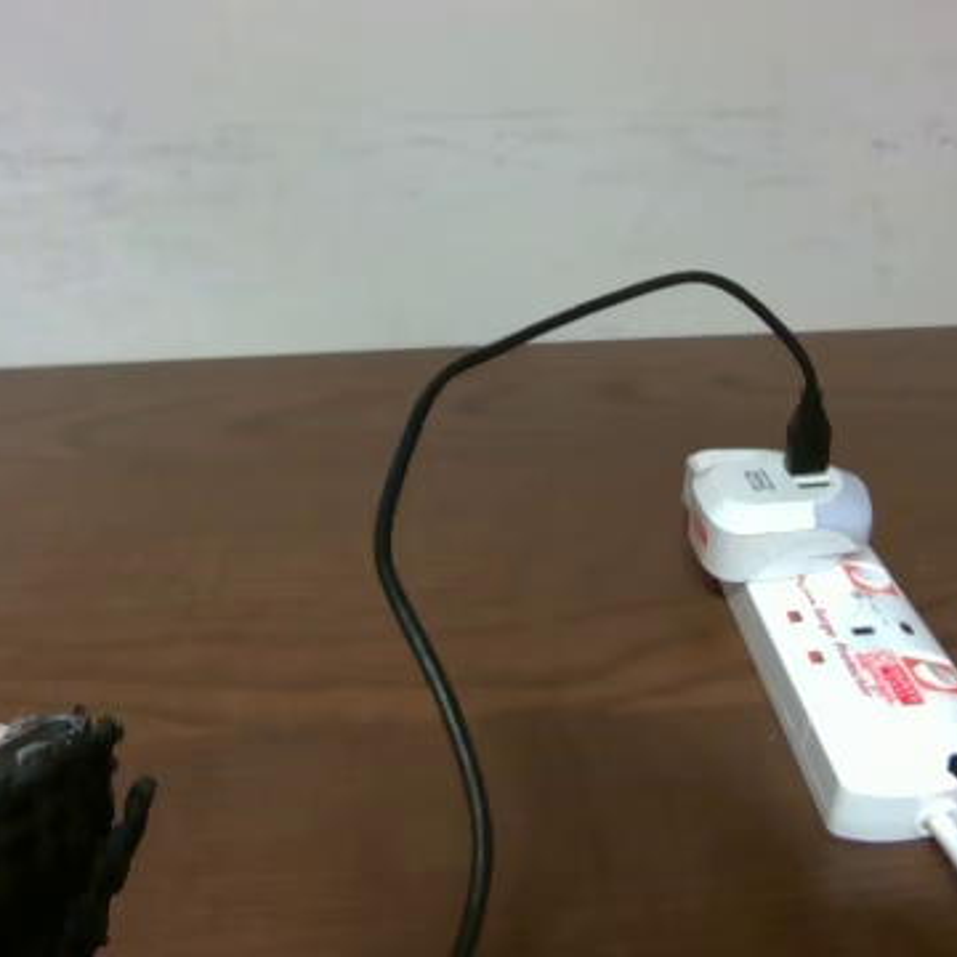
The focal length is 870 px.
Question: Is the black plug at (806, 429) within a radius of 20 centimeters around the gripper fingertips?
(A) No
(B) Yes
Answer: A

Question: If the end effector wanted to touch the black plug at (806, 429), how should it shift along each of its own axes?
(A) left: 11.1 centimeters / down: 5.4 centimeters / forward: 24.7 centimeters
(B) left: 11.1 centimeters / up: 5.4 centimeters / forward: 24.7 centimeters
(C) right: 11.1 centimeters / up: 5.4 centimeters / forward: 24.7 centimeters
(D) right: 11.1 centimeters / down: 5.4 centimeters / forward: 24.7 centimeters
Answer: D

